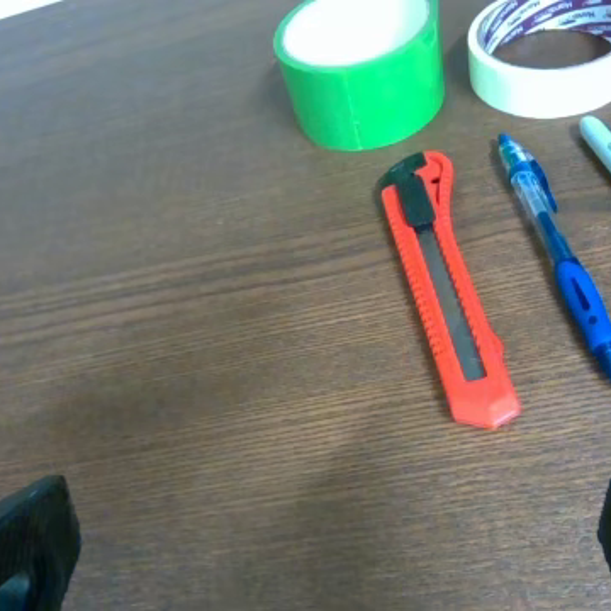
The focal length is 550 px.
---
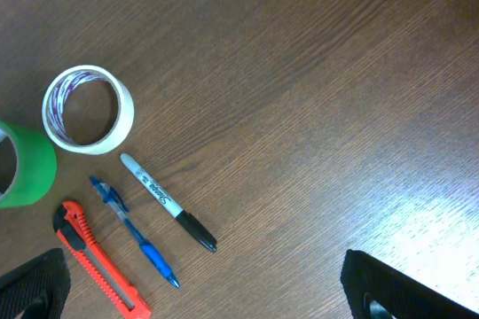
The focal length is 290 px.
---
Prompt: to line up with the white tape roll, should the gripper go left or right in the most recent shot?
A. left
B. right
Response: A.

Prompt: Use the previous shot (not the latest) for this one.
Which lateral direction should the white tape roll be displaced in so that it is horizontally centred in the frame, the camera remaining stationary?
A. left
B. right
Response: A.

